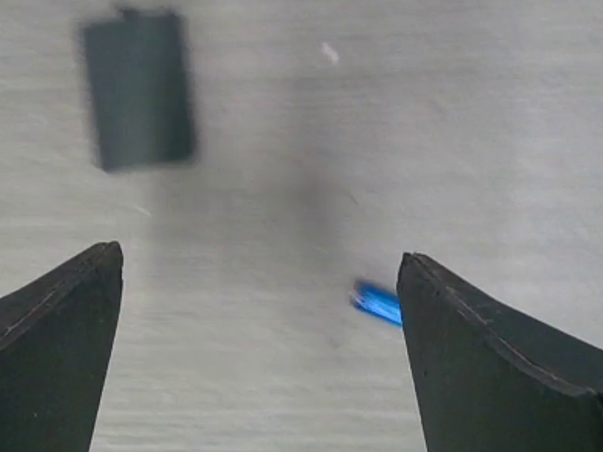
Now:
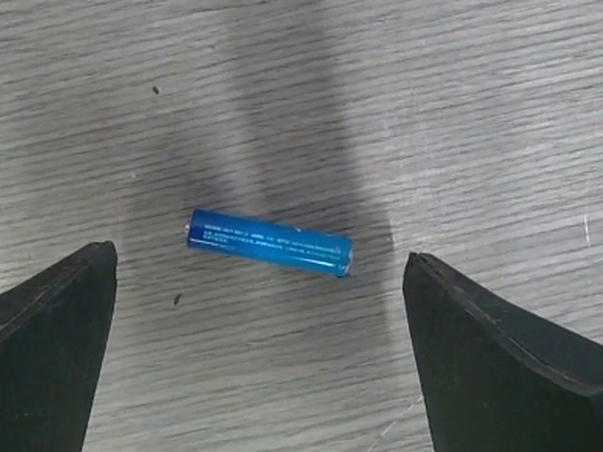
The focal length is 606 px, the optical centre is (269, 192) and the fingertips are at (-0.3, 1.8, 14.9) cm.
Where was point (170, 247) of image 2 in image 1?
[337, 305]
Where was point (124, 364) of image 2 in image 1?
[286, 384]
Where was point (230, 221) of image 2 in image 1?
[381, 292]
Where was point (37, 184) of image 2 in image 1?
[261, 246]
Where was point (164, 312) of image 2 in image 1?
[323, 352]
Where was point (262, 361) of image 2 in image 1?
[384, 401]
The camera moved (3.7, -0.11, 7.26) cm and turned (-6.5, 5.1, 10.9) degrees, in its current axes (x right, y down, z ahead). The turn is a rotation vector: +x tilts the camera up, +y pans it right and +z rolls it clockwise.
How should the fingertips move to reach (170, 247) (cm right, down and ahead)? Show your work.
Same point in image 1: (337, 305)
Lens distortion: small
Corrected for the turn = (337, 305) rotated by (6.5, -5.1, -10.9) degrees = (296, 225)
Disparity in x = 296 - 170 = 126 px
Pixels from centre = 296 - 269 = 27 px
Depth = (focal length * move right - pixels from centre * move ahead) / disparity = (606 * 3.7 - 27 * 7.26) / 126 = (2242.2 - 196.02) / 126 = 2046.18 / 126 = 16.2 cm
Right of the camera = (x - centre x) * depth / focal length = (170 - 269) * 16.2 / 606 = -2.6 cm
Down from the camera = (y - centre y) * depth / focal length = (247 - 192) * 16.2 / 606 = 1.5 cm
Offset = (right, down, depth) - fingertips = (-2.6, 1.5, 16.2) - (-0.3, 1.8, 14.9) = (-2.3, -0.3, 1.3) cm
Between the fingers? maybe
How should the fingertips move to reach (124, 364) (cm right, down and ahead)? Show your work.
Same point in image 1: (286, 384)
Lens distortion: small
Corrected for the turn = (286, 384) rotated by (6.5, -5.1, -10.9) degrees = (261, 309)
Disparity in x = 261 - 124 = 137 px
Pixels from centre = 261 - 269 = -8 px
Depth = (focal length * move right - pixels from centre * move ahead) / disparity = (606 * 3.7 - (-8) * 7.26) / 137 = (2242.2 - (-58.08)) / 137 = 2300.28 / 137 = 16.8 cm
Right of the camera = (x - centre x) * depth / focal length = (124 - 269) * 16.8 / 606 = -4.0 cm
Down from the camera = (y - centre y) * depth / focal length = (364 - 192) * 16.8 / 606 = 4.8 cm
Offset = (right, down, depth) - fingertips = (-4.0, 4.8, 16.8) - (-0.3, 1.8, 14.9) = (-3.7, 3.0, 1.9) cm
Between the fingers? no
